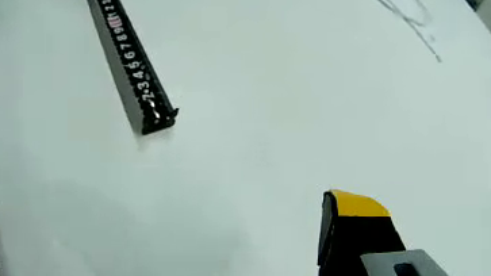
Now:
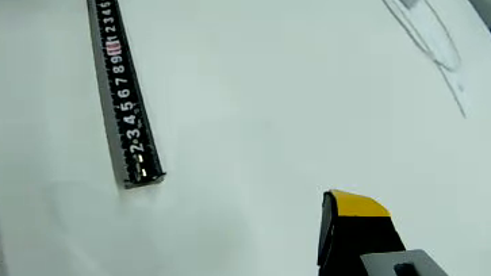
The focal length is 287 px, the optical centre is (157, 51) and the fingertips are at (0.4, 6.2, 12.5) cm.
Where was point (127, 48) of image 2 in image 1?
[128, 22]
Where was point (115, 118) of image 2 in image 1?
[128, 85]
